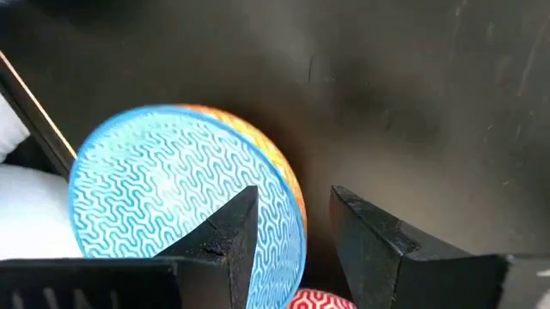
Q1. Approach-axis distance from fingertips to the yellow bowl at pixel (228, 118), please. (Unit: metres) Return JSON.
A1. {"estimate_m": 0.029}

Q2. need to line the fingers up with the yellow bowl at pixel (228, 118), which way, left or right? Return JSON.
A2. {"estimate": "left"}

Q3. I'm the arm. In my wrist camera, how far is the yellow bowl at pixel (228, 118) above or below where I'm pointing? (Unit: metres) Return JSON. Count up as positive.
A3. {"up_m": 0.026}

